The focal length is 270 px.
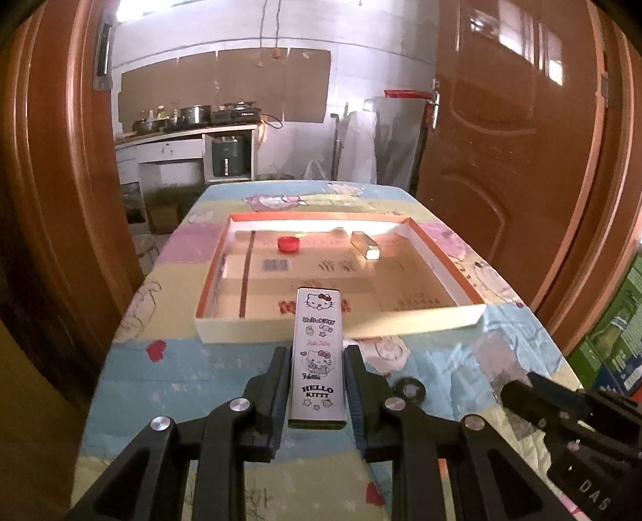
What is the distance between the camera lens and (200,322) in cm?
20.2

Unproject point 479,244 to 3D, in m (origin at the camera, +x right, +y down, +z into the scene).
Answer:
(0.516, -0.063, 0.755)

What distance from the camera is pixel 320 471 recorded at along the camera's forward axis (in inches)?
5.35

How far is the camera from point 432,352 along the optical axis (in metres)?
0.23

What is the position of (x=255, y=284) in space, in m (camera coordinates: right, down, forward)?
(-0.074, 0.026, 0.291)

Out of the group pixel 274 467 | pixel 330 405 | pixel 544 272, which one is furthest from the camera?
pixel 544 272

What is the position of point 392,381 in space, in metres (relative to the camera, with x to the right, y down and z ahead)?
(0.062, 0.102, 0.201)

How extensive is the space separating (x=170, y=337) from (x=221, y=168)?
1.68m

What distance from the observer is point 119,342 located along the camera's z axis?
0.651ft

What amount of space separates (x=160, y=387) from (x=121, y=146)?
6.180ft

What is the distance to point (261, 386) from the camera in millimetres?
86

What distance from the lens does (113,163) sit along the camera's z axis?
8.42 inches

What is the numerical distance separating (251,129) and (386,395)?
66.47 inches

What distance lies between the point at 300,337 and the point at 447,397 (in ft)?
0.52

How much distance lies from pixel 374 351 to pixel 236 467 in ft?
0.64

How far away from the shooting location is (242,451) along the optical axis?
6.1 cm

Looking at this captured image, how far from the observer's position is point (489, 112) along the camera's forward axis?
24.70 inches

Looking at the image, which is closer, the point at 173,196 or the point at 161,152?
the point at 161,152

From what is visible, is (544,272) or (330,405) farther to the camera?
(544,272)

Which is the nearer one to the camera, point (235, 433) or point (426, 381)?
point (235, 433)

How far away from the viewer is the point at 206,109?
4.799ft

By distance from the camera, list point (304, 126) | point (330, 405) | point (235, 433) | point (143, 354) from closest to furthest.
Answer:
1. point (235, 433)
2. point (330, 405)
3. point (143, 354)
4. point (304, 126)

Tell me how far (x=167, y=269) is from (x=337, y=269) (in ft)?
0.73
